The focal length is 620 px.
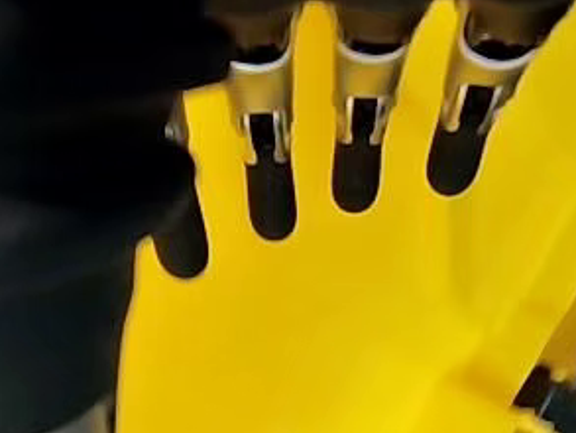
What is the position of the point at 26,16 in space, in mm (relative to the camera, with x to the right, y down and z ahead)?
(-19, -14, 47)

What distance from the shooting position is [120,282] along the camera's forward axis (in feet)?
0.225

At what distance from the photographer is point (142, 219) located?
6.3 centimetres

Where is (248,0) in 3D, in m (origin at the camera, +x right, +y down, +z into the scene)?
(-0.004, -0.023, 0.072)

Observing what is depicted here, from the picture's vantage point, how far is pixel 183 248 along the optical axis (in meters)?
0.192

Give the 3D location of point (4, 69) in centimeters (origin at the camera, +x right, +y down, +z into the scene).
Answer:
(-2.1, -1.1, 4.8)

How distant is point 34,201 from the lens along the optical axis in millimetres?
53

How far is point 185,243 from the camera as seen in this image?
7.49 inches

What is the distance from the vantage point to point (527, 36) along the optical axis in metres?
0.115

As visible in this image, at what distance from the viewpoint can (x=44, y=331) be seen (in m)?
0.061

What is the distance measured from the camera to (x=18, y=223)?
0.053 metres

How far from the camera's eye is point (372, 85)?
14.7cm
